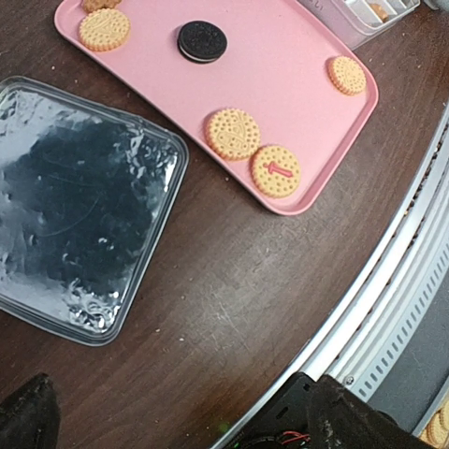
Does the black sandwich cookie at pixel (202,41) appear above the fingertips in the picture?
yes
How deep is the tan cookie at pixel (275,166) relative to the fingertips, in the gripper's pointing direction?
~20.5 cm
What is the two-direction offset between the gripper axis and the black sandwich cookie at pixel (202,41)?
right by 1.6 cm and up by 14.4 cm
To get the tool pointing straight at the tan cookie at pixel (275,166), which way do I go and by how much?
right by 8.0 cm and up by 3.2 cm
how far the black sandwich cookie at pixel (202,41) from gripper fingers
~28.2 cm
